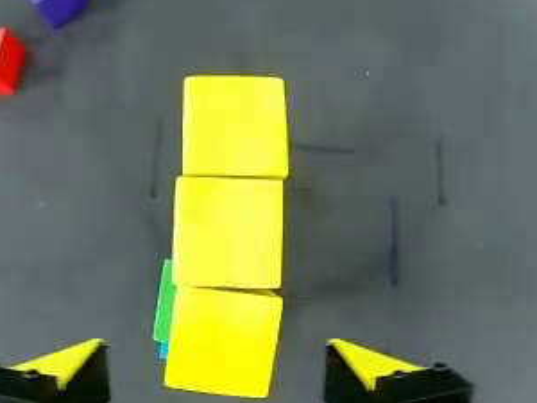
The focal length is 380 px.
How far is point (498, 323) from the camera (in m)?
0.190
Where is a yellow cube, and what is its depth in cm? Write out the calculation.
Location: (231, 111)
Edges: (183, 127), (285, 127)
Span in pixels = 285 - 183 = 102 px
Physical span ~ 2.9 cm
Depth = focal length * physical span / span in pixels = 380 * 2.9 / 102 = 10.8 cm
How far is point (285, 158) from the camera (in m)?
0.107
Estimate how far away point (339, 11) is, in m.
0.209
